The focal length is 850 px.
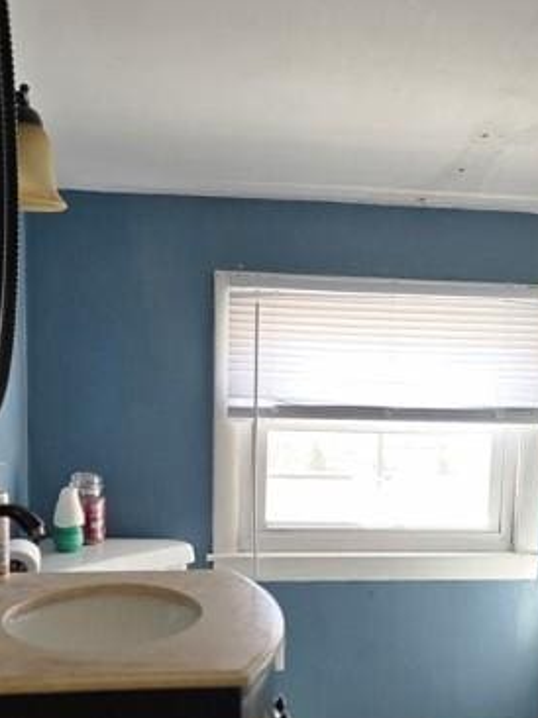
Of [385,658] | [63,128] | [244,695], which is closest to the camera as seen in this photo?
[244,695]

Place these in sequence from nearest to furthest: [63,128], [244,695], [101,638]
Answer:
[244,695] → [101,638] → [63,128]

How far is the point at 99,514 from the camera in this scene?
2663 millimetres

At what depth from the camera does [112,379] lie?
2796 millimetres

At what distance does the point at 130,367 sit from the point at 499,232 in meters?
1.29

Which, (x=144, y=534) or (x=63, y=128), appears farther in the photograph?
(x=144, y=534)

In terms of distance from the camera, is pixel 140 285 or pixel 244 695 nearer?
pixel 244 695

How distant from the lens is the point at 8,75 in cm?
151

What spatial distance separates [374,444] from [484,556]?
1.76 ft

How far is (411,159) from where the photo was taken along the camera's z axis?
2.46m

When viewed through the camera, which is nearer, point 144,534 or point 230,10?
point 230,10

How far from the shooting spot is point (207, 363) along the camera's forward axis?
2.81 meters

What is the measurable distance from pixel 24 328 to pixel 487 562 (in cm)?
169

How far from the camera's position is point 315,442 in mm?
2832

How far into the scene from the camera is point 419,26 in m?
1.71

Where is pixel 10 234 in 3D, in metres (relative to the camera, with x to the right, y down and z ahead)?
(-0.45, -0.21, 1.58)

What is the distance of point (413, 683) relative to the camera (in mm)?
2750

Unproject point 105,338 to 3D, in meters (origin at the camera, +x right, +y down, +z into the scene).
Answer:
(-0.52, -0.05, 2.80)

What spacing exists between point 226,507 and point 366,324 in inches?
29.6

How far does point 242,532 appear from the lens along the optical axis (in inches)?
110

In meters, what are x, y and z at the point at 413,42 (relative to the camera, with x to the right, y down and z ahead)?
(0.29, -0.61, 1.77)

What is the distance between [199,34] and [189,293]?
112 centimetres

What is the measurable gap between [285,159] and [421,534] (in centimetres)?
128
